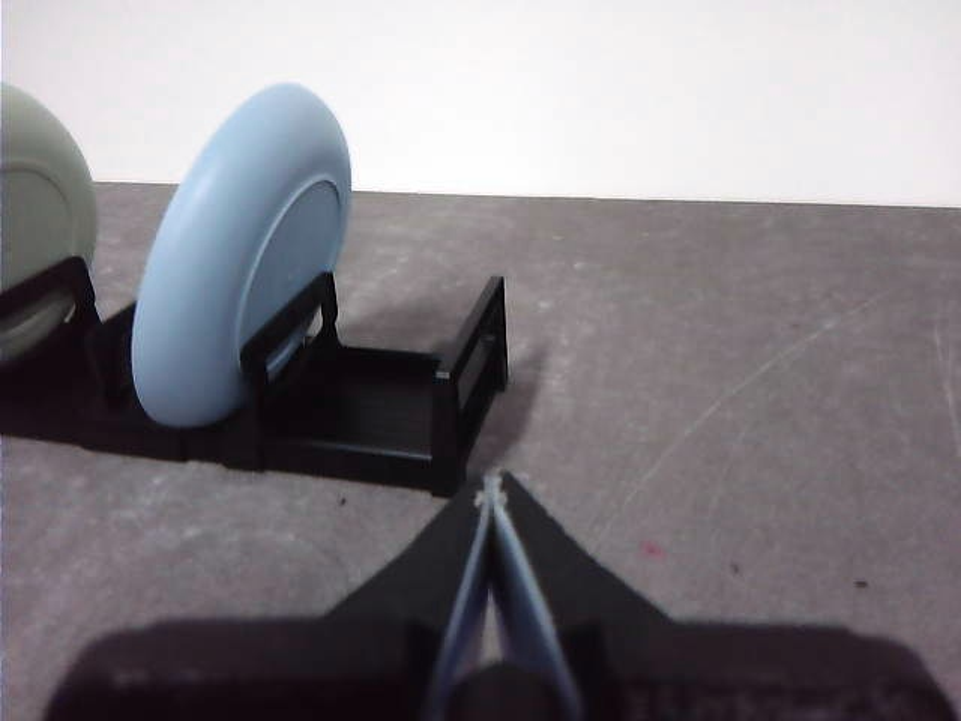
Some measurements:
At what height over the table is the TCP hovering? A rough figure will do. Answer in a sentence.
The drop is 156 millimeters.

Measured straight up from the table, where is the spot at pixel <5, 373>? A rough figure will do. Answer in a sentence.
It's 22 millimeters up.

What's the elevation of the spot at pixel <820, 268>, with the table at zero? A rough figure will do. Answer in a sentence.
It's 0 millimeters up.

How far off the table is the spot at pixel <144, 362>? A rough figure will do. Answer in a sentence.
It's 95 millimeters up.

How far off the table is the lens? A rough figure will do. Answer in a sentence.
It's 247 millimeters up.

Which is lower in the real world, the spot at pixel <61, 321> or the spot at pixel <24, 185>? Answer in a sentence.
The spot at pixel <61, 321> is lower.

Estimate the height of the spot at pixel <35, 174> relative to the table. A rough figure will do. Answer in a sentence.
Its height is 142 millimeters.

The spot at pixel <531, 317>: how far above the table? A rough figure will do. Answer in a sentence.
Its height is 0 millimeters.

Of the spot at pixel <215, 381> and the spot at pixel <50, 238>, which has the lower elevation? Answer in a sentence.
It's the spot at pixel <215, 381>.

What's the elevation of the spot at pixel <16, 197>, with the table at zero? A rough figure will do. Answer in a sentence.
Its height is 132 millimeters.

